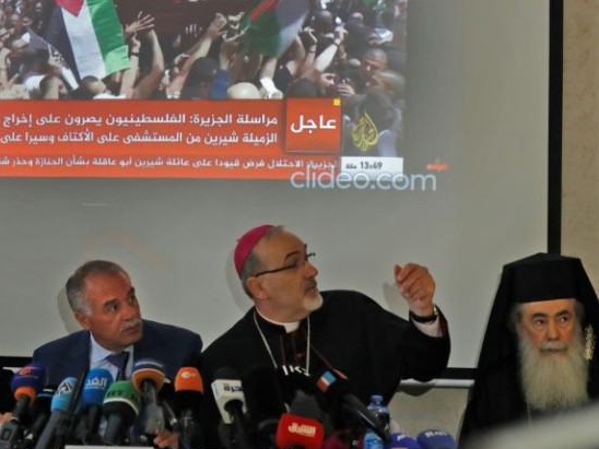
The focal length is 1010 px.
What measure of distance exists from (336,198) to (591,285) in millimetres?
1129

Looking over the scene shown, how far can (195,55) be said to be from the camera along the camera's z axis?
450 centimetres

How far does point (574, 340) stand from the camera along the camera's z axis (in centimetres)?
383

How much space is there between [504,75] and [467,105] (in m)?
0.20

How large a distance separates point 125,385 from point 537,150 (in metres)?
2.28

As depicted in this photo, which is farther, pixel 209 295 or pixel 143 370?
pixel 209 295

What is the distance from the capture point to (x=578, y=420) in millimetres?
667

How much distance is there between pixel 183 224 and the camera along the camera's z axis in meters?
4.55

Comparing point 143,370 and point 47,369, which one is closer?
point 143,370

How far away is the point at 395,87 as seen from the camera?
4436mm

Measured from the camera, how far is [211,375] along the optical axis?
155 inches

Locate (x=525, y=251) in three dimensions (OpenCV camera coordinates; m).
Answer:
(0.97, 0.12, 4.37)

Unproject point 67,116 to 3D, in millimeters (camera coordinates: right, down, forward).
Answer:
(-1054, -491, 4543)

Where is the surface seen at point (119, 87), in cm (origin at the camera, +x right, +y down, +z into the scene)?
(-81, -62, 453)

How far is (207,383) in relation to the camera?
384cm

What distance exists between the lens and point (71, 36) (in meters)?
4.58

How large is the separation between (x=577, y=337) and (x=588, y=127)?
1035mm

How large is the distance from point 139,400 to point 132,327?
1.06 m

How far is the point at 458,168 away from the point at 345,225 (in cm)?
55

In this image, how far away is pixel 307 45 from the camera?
446cm
